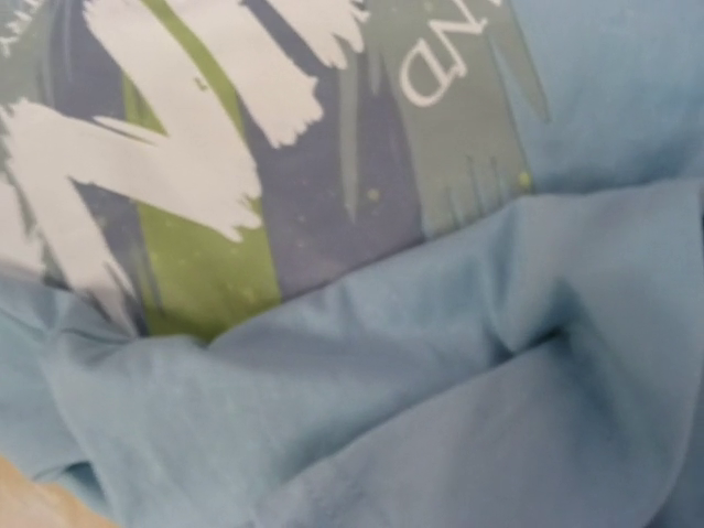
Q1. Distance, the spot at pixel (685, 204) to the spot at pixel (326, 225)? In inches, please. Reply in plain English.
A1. The real-world distance between the spot at pixel (685, 204) and the spot at pixel (326, 225) is approximately 3.5 inches.

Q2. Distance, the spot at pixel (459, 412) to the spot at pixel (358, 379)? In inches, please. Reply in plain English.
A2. The real-world distance between the spot at pixel (459, 412) and the spot at pixel (358, 379) is approximately 1.1 inches.

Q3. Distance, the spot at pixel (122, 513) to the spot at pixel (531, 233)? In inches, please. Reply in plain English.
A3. The real-world distance between the spot at pixel (122, 513) and the spot at pixel (531, 233) is approximately 5.4 inches.

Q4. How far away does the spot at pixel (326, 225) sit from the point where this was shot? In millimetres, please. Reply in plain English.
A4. The range from the camera to the spot at pixel (326, 225) is 149 millimetres.

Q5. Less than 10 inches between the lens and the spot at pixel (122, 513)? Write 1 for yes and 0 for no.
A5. 1

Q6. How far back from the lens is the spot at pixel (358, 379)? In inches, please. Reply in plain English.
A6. From the lens, the spot at pixel (358, 379) is about 5.5 inches away.

